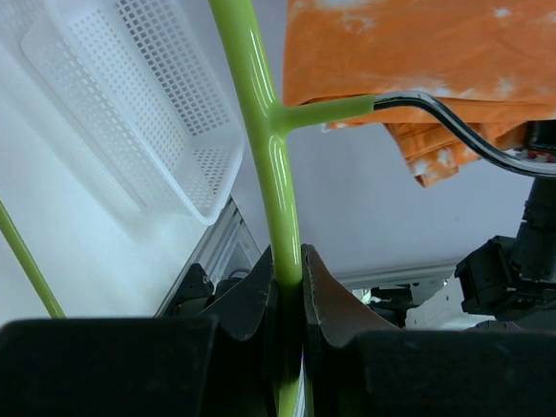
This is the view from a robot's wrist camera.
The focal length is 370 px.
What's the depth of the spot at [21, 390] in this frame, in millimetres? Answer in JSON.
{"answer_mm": 32}

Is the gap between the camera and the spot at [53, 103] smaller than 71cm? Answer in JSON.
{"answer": true}

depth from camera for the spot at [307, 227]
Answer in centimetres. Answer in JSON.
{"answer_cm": 84.4}

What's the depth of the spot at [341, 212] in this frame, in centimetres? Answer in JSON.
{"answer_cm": 79.7}

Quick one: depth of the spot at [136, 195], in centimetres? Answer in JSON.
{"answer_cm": 56.8}

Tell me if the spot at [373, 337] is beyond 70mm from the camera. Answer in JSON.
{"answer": false}

